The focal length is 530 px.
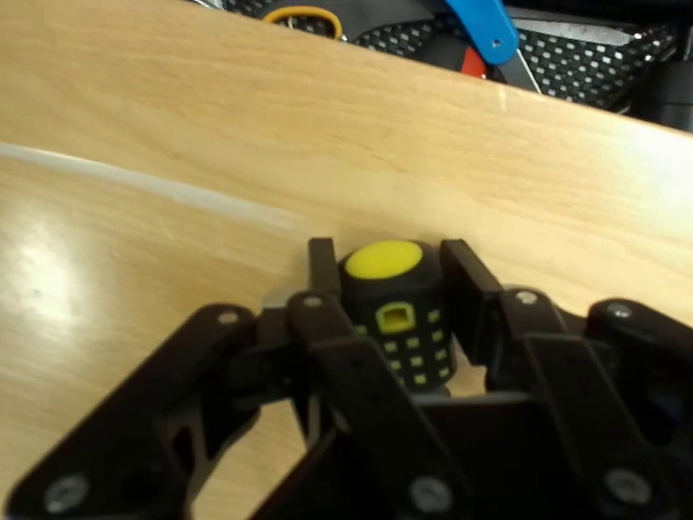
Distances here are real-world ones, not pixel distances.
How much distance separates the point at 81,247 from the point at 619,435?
17.1cm

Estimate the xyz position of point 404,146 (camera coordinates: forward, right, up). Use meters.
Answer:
(0.173, 0.019, 0.037)

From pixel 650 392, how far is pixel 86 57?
18.3 centimetres

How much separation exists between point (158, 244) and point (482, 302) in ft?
0.366

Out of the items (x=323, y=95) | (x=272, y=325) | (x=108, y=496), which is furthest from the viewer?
(x=323, y=95)

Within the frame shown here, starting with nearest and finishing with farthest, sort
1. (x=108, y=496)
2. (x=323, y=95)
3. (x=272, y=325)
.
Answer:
(x=108, y=496) → (x=272, y=325) → (x=323, y=95)

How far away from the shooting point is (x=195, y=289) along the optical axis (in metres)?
0.184

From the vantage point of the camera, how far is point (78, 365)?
0.192m

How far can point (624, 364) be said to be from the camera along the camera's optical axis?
0.386 ft

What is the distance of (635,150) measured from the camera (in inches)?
6.87

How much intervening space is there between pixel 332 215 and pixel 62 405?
0.415ft

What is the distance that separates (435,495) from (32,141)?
0.174 meters

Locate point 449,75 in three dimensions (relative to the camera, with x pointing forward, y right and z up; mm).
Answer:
(169, 32, 58)

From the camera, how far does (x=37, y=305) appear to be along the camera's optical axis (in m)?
0.187

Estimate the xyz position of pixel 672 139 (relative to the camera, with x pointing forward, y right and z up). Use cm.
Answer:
(17.4, 10.2, 3.8)

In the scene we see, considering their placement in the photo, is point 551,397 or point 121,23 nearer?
point 551,397

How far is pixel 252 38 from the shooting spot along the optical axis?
0.166m

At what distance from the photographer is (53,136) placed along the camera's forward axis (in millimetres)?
174

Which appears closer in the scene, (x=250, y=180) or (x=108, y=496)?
(x=108, y=496)

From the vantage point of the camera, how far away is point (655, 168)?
176 millimetres

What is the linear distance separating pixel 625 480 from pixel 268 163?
0.442 feet

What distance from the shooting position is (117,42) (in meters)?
0.167

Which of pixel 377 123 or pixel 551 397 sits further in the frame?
pixel 377 123
